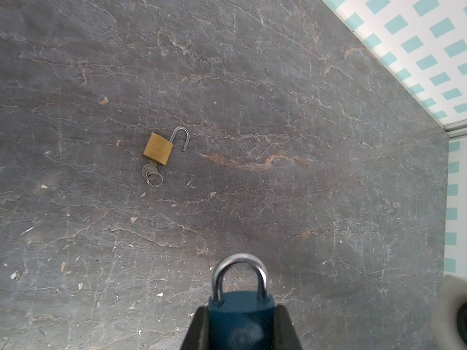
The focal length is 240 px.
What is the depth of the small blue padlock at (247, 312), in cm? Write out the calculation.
Actual size ≈ 2.3 cm
Edge pixels: (209, 312), (273, 312)
Size in pixels = 273 - 209 = 64 px
Distance from the camera = focal length * actual size / size in pixels = 240 * 2.3 / 64 = 8.6 cm
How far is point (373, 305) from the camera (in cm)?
40.7
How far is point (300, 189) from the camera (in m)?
0.35
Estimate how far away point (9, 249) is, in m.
0.19
